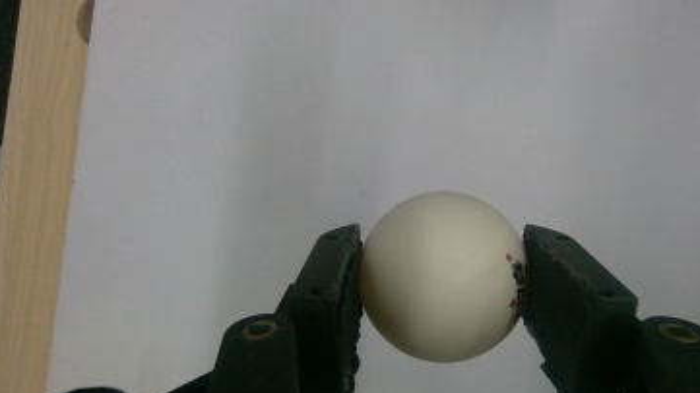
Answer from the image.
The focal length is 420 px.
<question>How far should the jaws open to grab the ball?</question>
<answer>33mm.</answer>
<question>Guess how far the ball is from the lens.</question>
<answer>78mm.</answer>
